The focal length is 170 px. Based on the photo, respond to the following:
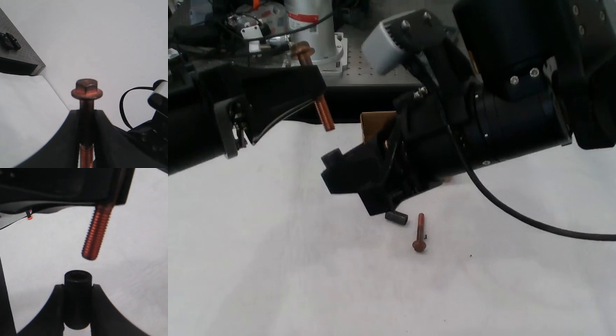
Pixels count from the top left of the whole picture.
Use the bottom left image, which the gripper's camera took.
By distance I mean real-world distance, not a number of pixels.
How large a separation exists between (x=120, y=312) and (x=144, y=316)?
4.7cm

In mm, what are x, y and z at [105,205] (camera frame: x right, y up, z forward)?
(11, 24, 89)

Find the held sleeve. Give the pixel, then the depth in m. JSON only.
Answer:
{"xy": [77, 304], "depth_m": 0.104}

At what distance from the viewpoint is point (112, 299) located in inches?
15.47

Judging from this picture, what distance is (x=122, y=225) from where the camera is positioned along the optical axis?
506 millimetres

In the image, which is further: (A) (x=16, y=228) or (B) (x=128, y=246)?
(A) (x=16, y=228)

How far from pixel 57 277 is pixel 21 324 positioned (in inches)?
5.36

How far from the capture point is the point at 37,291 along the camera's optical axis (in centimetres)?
44.2

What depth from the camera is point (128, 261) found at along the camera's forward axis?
1.436ft

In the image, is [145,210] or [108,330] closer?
[108,330]

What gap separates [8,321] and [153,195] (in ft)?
1.778

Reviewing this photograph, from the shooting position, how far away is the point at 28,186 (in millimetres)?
74

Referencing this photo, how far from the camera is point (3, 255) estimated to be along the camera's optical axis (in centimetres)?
53.7

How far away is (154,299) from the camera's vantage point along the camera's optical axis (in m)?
0.376

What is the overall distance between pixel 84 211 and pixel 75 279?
1.621 feet

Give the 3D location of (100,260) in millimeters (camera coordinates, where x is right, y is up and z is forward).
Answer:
(44, -22, 456)

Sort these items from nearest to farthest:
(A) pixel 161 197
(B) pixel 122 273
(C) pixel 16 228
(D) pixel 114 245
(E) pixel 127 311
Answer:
(E) pixel 127 311 → (B) pixel 122 273 → (D) pixel 114 245 → (A) pixel 161 197 → (C) pixel 16 228

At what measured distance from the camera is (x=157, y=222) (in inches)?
19.12
